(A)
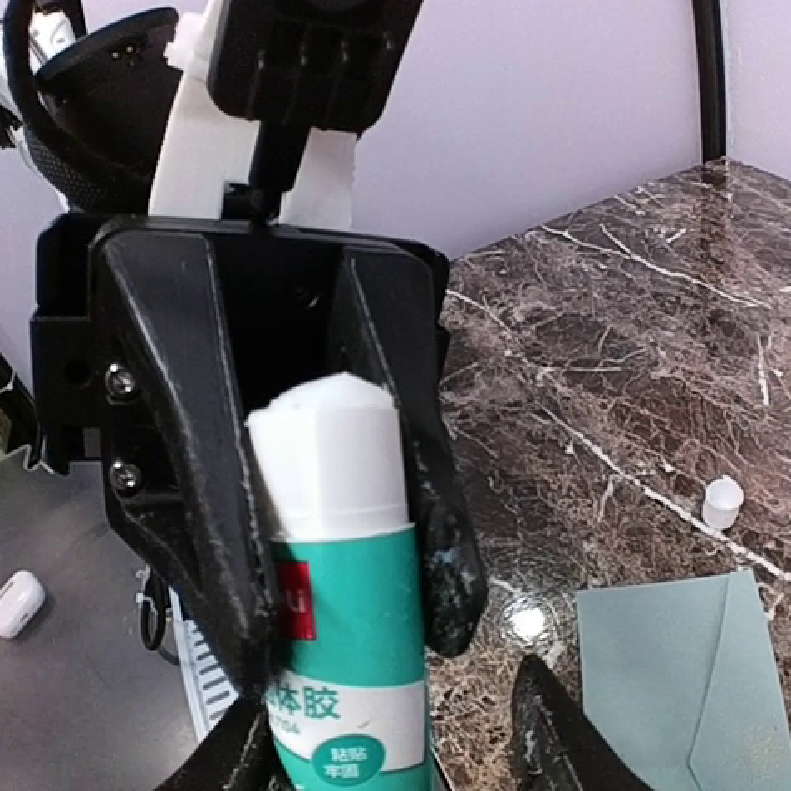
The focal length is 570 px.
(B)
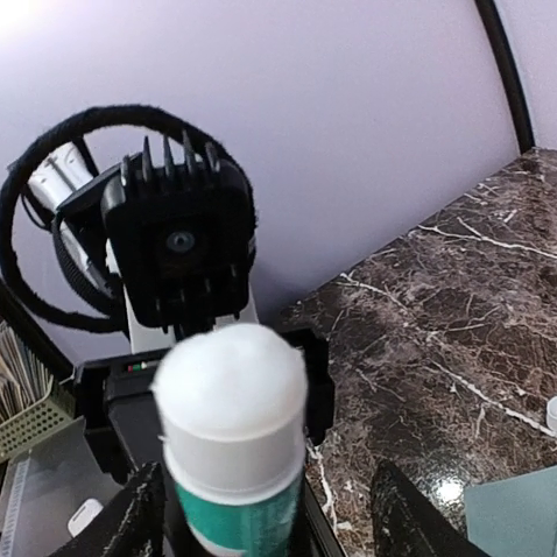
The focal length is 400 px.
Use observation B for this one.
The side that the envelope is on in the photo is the right.
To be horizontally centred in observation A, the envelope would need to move left.
